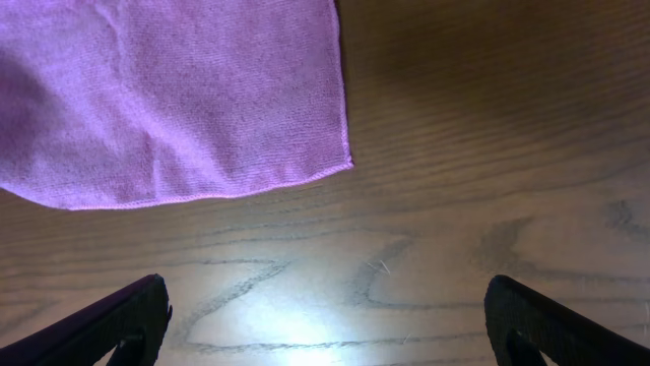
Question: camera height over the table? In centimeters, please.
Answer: 22.1 cm

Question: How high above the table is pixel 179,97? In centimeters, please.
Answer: 0.0 cm

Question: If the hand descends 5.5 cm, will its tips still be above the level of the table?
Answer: Yes

